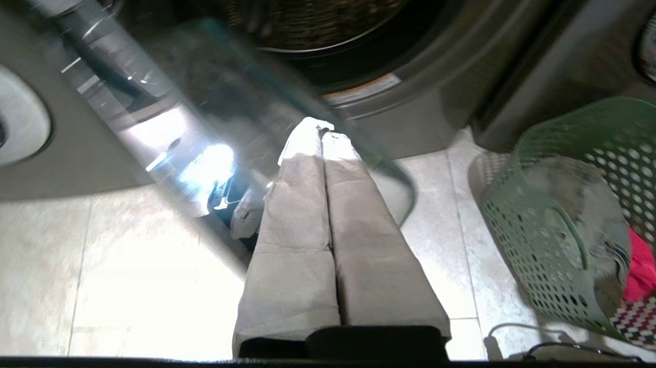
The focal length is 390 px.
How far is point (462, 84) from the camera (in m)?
0.69
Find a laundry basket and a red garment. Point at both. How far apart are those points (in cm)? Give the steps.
Laundry basket: at (607, 135), depth ≈ 75.0 cm
Red garment: at (643, 281), depth ≈ 73.1 cm
Offset in the image plane ≈ 28.6 cm
Depth offset = 75.0 - 73.1 = 1.9 cm
Straight-line distance = √(offset in the image plane² + depth offset²) = √(28.6² + 1.9²) = 28.7 cm
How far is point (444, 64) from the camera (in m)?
0.63
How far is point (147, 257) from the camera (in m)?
1.02
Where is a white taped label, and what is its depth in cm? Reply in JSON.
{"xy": [388, 80], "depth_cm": 68.1}
